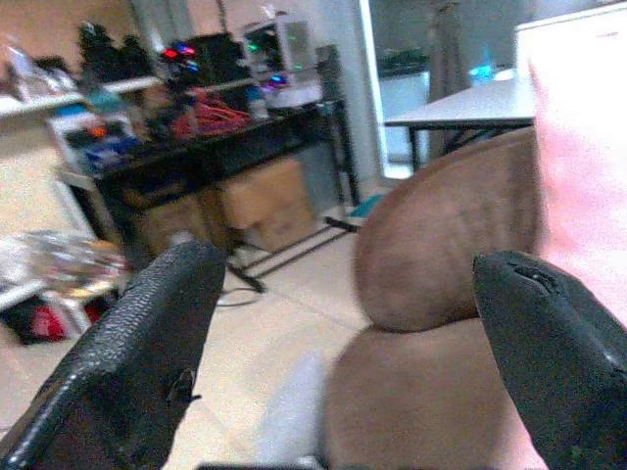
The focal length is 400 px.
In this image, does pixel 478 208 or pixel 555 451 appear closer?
pixel 555 451

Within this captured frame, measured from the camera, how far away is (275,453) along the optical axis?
65.0cm

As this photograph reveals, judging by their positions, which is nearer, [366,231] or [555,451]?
[555,451]

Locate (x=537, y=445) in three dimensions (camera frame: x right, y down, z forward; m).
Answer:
(0.043, 0.041, 0.078)

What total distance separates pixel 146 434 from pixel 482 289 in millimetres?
80

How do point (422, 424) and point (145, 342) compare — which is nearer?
point (145, 342)

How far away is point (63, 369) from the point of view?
0.059 metres

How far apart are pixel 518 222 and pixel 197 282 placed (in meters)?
0.778

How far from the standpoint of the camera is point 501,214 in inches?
29.90

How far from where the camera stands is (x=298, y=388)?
75.6 cm

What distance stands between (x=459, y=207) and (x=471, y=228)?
48mm

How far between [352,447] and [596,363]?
62.5cm

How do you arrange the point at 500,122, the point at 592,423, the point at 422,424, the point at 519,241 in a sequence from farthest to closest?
the point at 500,122 → the point at 519,241 → the point at 422,424 → the point at 592,423

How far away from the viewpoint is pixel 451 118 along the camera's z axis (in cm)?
101.4

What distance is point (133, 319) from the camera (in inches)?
2.56

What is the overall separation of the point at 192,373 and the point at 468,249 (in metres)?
0.769

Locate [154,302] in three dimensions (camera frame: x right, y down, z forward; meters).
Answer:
(-0.028, 0.011, 0.068)

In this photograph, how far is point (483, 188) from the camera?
773 mm

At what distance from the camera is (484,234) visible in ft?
2.527

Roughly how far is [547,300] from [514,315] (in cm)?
1.1

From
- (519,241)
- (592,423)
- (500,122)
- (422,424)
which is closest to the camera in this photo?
(592,423)

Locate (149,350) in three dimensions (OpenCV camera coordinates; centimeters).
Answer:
(-2.7, 1.9, 6.5)

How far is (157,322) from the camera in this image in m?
0.067
